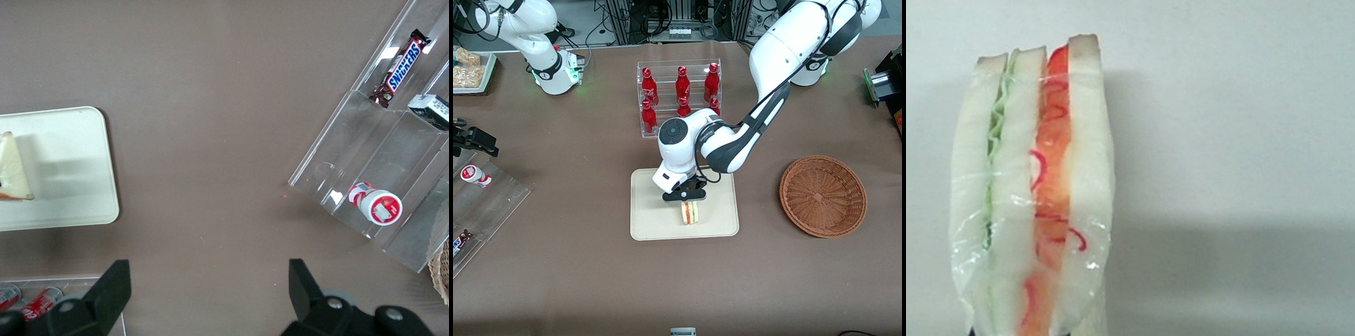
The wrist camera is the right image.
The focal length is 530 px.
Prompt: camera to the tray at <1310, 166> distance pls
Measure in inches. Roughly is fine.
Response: 10 inches

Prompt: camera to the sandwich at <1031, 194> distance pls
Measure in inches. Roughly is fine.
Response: 6 inches

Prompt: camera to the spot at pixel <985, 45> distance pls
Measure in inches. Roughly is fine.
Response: 9 inches

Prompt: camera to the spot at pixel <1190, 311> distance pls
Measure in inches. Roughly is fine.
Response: 10 inches

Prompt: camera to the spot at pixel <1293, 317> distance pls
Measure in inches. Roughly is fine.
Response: 10 inches

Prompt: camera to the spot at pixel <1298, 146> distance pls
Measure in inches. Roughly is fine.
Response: 10 inches

